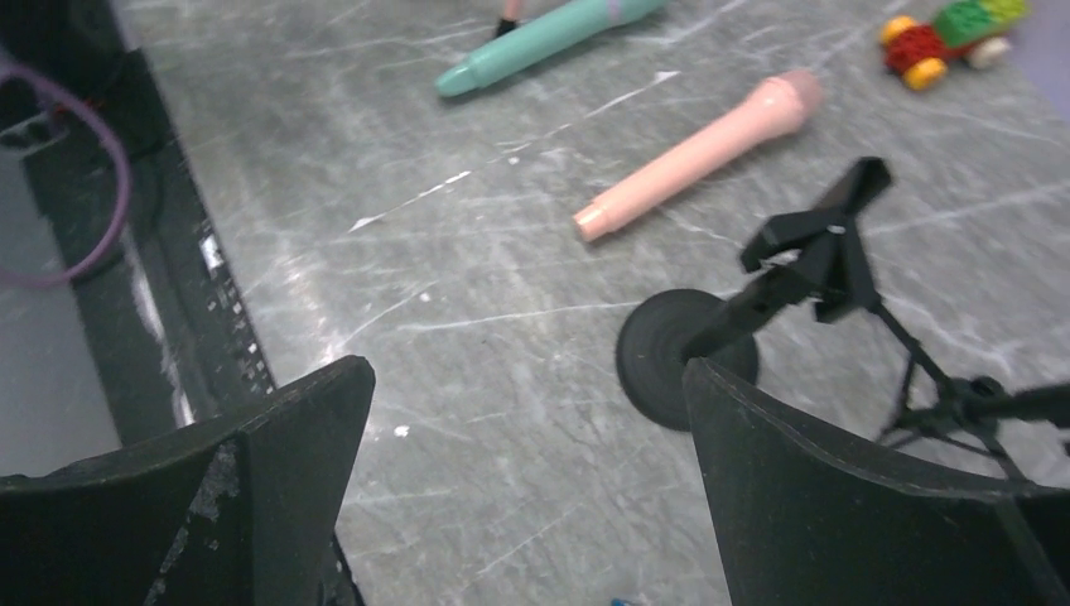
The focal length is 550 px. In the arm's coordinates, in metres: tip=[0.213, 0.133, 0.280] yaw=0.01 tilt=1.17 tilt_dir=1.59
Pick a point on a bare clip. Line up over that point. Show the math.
Bare clip: pixel (827, 246)
Where the gripper would land: (547, 433)
Gap right in the picture ~ 0.117 m
Gap up in the picture ~ 0.058 m
Picture right, in the arm's axes = (cos(yaw), sin(yaw)) = (cos(0.01), sin(0.01)) = (1.000, 0.010)
Picture up, in the arm's axes = (-sin(yaw), cos(yaw)) = (-0.010, 1.000)
Move = gap right * picture right + gap up * picture up = 0.117 * (1.000, 0.010) + 0.058 * (-0.010, 1.000) = (0.116, 0.059) m
Goal = tip + move = (0.213, 0.133) + (0.116, 0.059) = (0.329, 0.192) m
Length of the move = sqrt(0.116**2 + 0.059**2) = 0.130 m
Already lined up (within 0.02 m)? 0.130 >= 0.02, so no
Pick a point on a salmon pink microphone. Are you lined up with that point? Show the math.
Salmon pink microphone: pixel (702, 152)
Where the gripper would land: (547, 433)
Gap right in the picture ~ 0.127 m
Gap up in the picture ~ 0.218 m
Picture right, in the arm's axes = (cos(yaw), sin(yaw)) = (cos(0.01), sin(0.01)) = (1.000, 0.010)
Picture up, in the arm's axes = (-sin(yaw), cos(yaw)) = (-0.010, 1.000)
Move = gap right * picture right + gap up * picture up = 0.127 * (1.000, 0.010) + 0.218 * (-0.010, 1.000) = (0.125, 0.219) m
Goal = tip + move = (0.213, 0.133) + (0.125, 0.219) = (0.338, 0.352) m
Length of the move = sqrt(0.125**2 + 0.219**2) = 0.252 m
Lined up (within 0.02 m)? 0.252 >= 0.02, so no
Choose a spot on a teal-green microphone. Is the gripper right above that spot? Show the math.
Teal-green microphone: pixel (549, 44)
Where the gripper would land: (547, 433)
Gap right in the picture ~ 0.003 m
Gap up in the picture ~ 0.335 m
Picture right, in the arm's axes = (cos(yaw), sin(yaw)) = (cos(0.01), sin(0.01)) = (1.000, 0.010)
Picture up, in the arm's axes = (-sin(yaw), cos(yaw)) = (-0.010, 1.000)
Move = gap right * picture right + gap up * picture up = 0.003 * (1.000, 0.010) + 0.335 * (-0.010, 1.000) = (0.000, 0.335) m
Goal = tip + move = (0.213, 0.133) + (0.000, 0.335) = (0.213, 0.468) m
Length of the move = sqrt(0.000**2 + 0.335**2) = 0.335 m
Lined up (within 0.02 m)? 0.335 >= 0.02, so no
